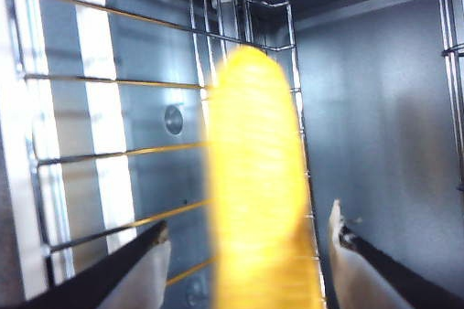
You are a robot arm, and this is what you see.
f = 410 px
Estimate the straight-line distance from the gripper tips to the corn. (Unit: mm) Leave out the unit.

34

